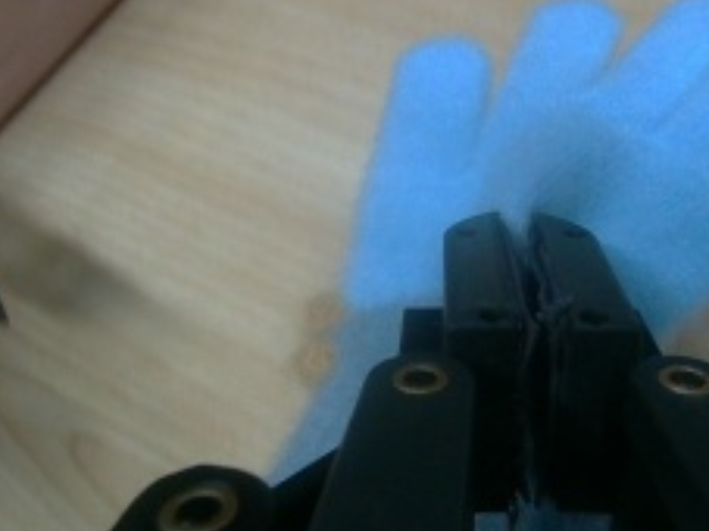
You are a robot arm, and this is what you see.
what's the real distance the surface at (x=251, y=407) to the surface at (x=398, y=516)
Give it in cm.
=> 12.4
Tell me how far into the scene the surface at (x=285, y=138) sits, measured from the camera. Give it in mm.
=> 210
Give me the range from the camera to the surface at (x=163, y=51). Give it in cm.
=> 24.5
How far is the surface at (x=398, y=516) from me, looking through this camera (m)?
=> 0.056
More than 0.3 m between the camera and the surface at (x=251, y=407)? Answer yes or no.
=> No.
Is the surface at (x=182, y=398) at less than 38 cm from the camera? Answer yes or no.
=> Yes.
